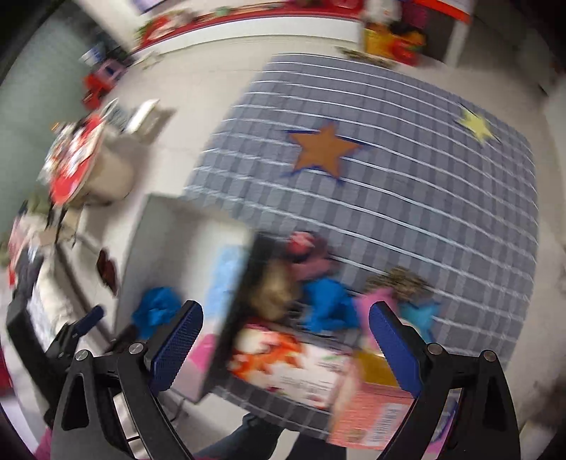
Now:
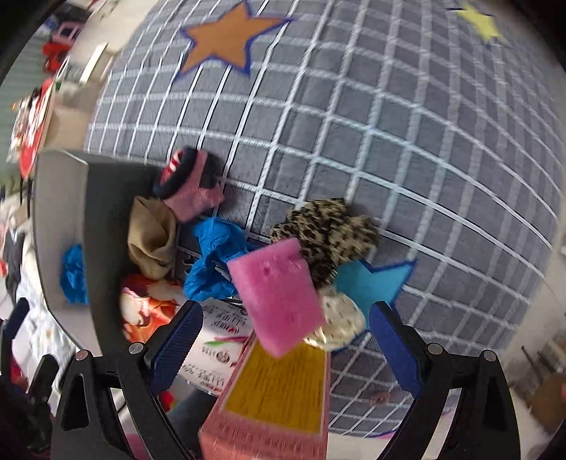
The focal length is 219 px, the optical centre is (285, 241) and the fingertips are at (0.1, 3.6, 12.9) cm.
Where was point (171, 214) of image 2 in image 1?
[292, 274]
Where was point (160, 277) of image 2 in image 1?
[276, 319]
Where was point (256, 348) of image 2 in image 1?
[365, 359]
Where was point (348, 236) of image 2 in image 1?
[407, 286]
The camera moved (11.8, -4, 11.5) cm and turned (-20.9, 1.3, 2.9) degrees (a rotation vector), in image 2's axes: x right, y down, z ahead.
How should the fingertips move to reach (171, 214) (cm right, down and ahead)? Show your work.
Match in image 1: (292, 274)
Lens distortion: too large to triangulate
Depth by eye ≈ 18.3 cm
Right of the camera ≈ -10.7 cm
Down from the camera ≈ -2.6 cm
From the fingertips = (right, down, depth) - fingertips = (-10.7, -2.6, 18.3) - (0.1, 3.6, 12.9) = (-10.8, -6.2, 5.4) cm
Would closing now pinch that exact spot? no
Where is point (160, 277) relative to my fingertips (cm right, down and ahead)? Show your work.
Match in image 1: (276, 319)
Lens distortion: too large to triangulate
Depth by eye ≈ 20.4 cm
Right of the camera ≈ -13.3 cm
Down from the camera ≈ 3.8 cm
From the fingertips = (right, down, depth) - fingertips = (-13.3, 3.8, 20.4) - (0.1, 3.6, 12.9) = (-13.4, 0.2, 7.5) cm
Would closing now pinch that exact spot? no
